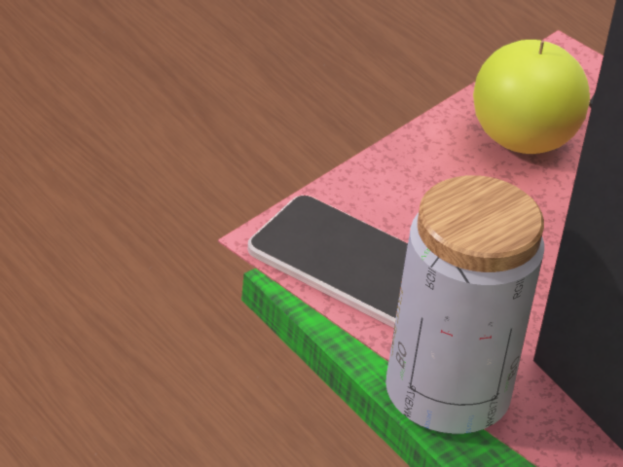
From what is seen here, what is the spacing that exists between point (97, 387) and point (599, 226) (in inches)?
44.18

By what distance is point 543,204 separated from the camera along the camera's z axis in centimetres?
138.6

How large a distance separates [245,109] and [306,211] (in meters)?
1.26

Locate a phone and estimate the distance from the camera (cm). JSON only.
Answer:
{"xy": [335, 255], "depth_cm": 131.3}

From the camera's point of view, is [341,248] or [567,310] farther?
[341,248]

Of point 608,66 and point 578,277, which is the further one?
point 578,277

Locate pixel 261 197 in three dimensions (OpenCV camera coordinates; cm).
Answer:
(-6.3, -4.6, 246.5)

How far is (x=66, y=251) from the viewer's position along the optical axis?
2.36 metres

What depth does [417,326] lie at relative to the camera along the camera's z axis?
1.16 meters

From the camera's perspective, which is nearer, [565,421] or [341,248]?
[565,421]

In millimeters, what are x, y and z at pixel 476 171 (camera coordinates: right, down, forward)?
(118, -44, 1408)

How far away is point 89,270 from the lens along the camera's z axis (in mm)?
2334

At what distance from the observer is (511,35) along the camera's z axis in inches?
109.57

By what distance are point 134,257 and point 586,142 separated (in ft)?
4.17

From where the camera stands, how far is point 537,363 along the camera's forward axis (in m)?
1.26

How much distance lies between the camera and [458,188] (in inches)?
45.41

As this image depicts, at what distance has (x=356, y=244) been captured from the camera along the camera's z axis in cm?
132.3

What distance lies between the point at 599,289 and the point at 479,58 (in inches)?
62.15
